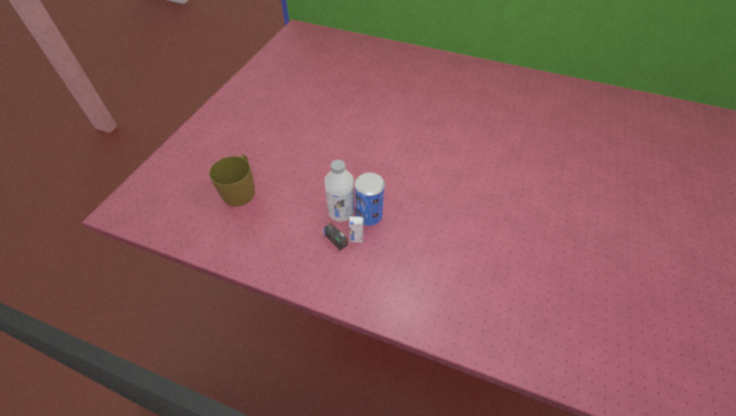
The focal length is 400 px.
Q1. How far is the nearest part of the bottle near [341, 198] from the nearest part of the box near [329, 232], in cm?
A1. 2.8

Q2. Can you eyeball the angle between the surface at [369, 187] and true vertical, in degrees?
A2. 89

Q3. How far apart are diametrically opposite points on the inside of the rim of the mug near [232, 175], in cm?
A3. 9.2

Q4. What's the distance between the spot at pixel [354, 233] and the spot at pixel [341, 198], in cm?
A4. 8.3

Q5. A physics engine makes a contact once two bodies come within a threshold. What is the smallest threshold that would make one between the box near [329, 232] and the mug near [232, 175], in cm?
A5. 21.1

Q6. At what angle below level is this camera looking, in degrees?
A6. 51

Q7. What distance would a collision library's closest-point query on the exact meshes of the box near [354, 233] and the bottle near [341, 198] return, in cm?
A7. 4.6

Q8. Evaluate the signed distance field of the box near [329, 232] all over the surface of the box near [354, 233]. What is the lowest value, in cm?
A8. 1.0

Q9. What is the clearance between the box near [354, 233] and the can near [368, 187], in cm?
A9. 2.9

